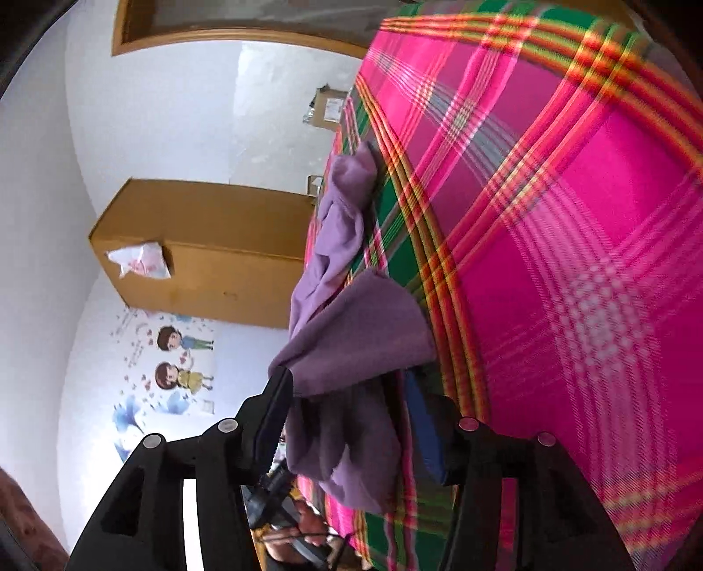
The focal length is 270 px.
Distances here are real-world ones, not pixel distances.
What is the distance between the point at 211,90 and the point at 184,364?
176.8 cm

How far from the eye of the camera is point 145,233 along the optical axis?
3.671 feet

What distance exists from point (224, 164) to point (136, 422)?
6.024 ft

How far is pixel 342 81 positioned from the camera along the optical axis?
101.0 cm

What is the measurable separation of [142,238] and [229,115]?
0.813 meters

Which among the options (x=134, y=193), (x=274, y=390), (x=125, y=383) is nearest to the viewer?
(x=274, y=390)

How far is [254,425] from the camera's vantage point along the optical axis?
75mm

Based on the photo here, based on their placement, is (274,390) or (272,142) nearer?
(274,390)

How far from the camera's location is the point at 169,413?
143.3cm

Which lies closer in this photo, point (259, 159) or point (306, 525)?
point (306, 525)

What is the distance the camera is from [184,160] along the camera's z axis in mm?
1287

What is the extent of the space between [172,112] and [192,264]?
93.0 centimetres

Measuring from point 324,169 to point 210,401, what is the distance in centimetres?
168.9

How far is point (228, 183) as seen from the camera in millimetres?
1509

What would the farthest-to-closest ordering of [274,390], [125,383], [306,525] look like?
[125,383] → [306,525] → [274,390]

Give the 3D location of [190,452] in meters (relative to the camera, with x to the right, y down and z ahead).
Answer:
(-0.048, 0.046, 0.061)

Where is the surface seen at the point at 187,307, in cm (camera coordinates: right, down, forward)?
(-115.8, 4.5, 168.3)

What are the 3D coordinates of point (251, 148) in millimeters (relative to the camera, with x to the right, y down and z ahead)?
(-577, -891, 1321)

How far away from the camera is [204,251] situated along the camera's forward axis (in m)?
1.233

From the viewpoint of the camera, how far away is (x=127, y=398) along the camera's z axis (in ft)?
4.416

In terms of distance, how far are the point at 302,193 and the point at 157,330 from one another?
1.480 meters

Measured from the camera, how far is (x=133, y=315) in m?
1.639
